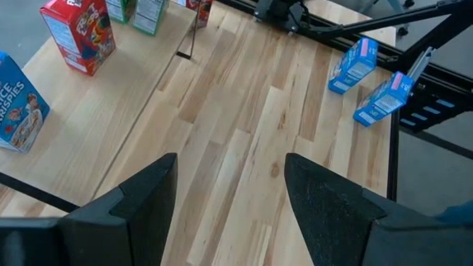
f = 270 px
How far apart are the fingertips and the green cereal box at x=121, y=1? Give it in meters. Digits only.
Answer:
0.413
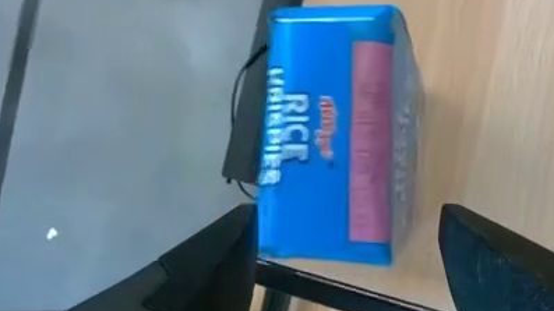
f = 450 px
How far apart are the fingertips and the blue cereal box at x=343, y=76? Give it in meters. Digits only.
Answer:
0.040
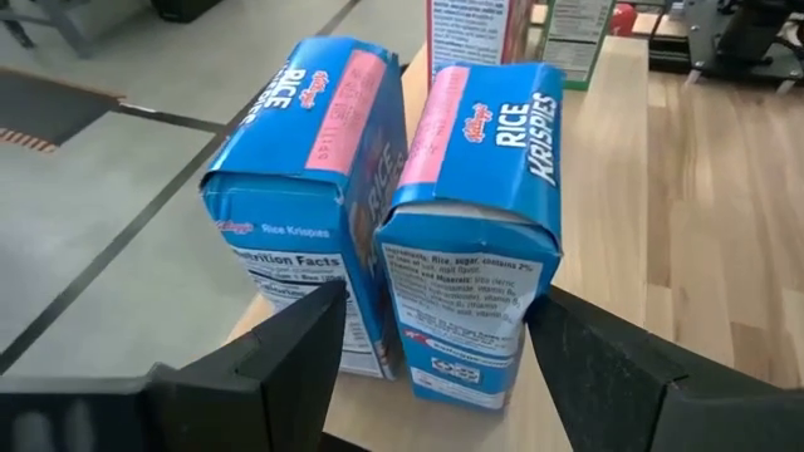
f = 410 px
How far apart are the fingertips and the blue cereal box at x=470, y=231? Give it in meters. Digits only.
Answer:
0.029
